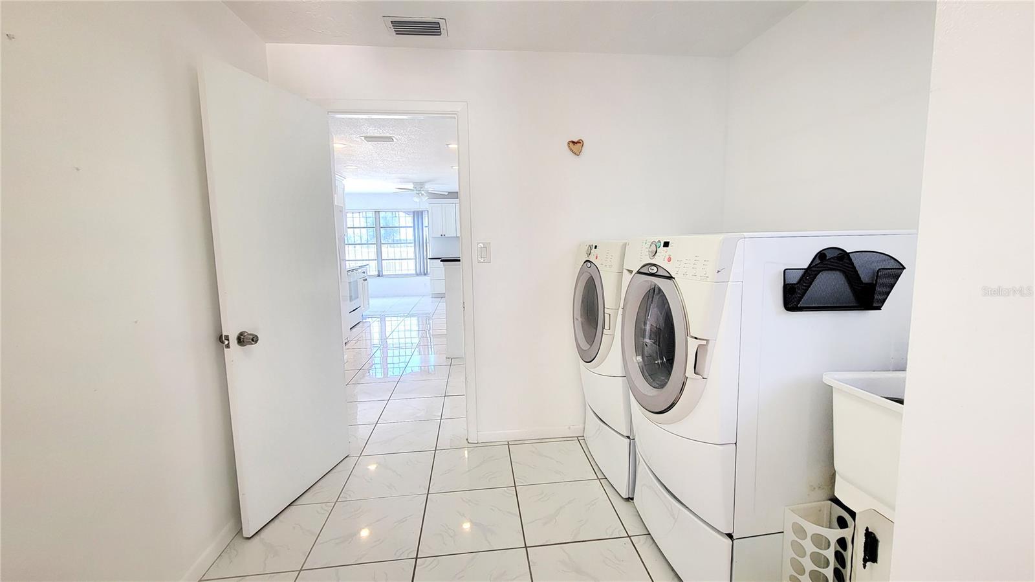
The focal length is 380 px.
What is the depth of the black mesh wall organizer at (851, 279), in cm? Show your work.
Endpoints: (783, 272), (905, 269)
Actual size ~ 36.7 cm
Size in the image = sqrt((905 - 783)**2 + (272 - 269)**2) = 122 px
Depth = focal length * actual size / size in the image = 380 * 36.7 / 122 = 114.3 cm
